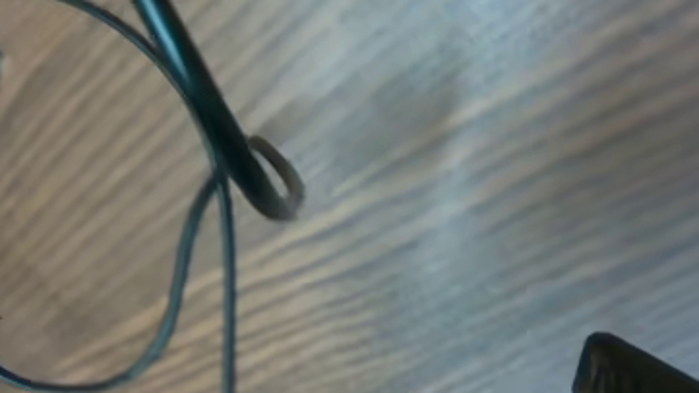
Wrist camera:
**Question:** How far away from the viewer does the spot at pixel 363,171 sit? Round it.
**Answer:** Depth: 10 inches.

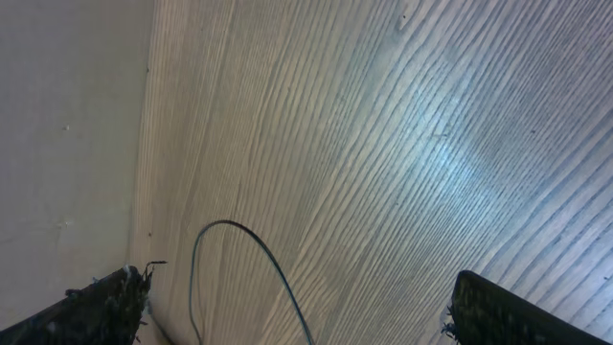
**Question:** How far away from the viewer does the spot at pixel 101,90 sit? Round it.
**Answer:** Depth: 19 inches.

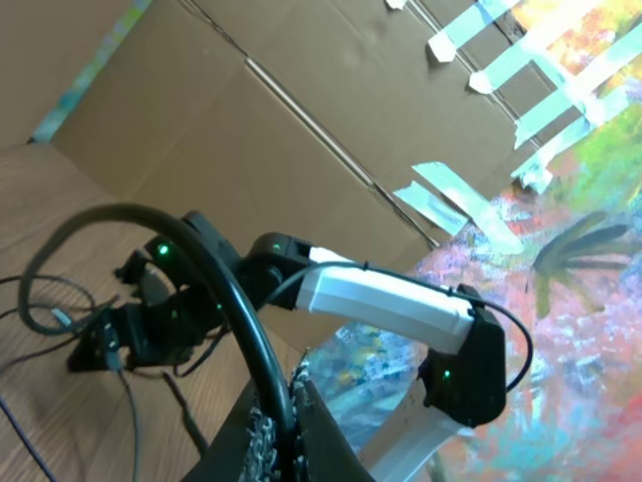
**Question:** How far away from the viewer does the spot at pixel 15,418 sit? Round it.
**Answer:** Depth: 19 inches.

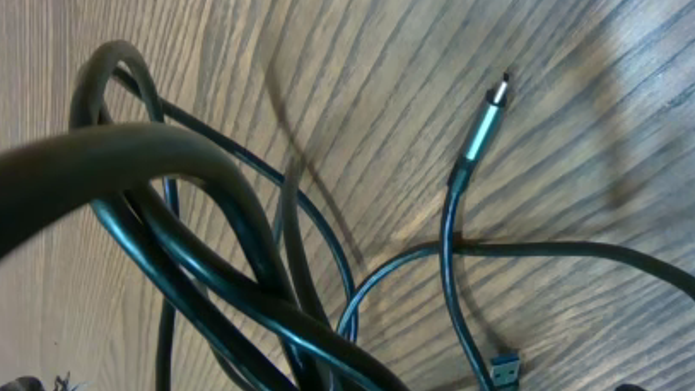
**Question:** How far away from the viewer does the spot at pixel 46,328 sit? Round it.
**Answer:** Depth: 23 inches.

